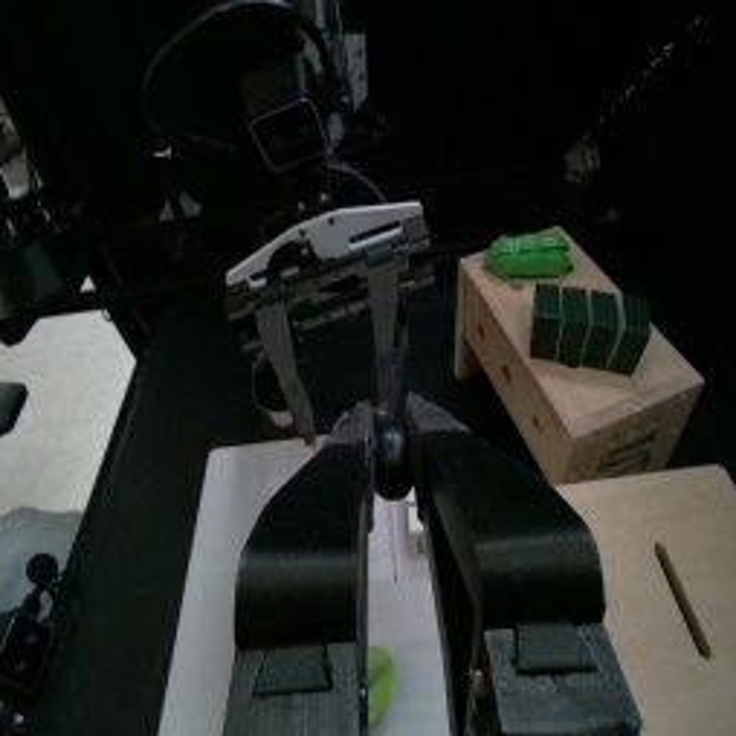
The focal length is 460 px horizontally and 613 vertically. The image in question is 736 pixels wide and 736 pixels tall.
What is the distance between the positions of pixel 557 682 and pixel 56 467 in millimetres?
1854

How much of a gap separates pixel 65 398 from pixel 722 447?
199.2cm

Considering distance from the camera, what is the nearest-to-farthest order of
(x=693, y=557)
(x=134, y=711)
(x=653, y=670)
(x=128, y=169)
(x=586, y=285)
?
(x=653, y=670) < (x=693, y=557) < (x=134, y=711) < (x=586, y=285) < (x=128, y=169)

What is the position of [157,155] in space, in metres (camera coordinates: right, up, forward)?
(-0.360, 0.274, 0.781)

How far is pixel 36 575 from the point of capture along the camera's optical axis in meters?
0.426

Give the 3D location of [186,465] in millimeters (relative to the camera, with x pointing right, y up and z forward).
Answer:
(-205, -82, 512)

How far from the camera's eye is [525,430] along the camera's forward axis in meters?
0.424

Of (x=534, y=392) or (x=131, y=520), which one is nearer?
(x=534, y=392)

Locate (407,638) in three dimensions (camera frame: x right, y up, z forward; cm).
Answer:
(3.3, -17.3, 38.3)

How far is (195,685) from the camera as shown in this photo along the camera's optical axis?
1.239ft

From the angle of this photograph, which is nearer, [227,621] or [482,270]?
[227,621]

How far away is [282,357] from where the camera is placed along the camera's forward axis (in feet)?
1.000

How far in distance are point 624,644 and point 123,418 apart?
1.808ft

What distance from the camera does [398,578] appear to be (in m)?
0.413

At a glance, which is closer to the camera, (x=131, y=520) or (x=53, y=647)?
(x=53, y=647)

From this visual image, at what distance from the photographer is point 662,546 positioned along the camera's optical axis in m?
0.311

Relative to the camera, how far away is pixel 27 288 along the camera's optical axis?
0.672 m

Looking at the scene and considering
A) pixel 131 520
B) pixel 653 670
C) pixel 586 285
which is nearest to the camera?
pixel 653 670

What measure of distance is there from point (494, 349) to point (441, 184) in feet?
1.453

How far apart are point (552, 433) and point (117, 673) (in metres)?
0.402

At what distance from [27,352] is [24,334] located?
5.036 ft

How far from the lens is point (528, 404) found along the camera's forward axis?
1.322 ft

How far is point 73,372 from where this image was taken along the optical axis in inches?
71.76
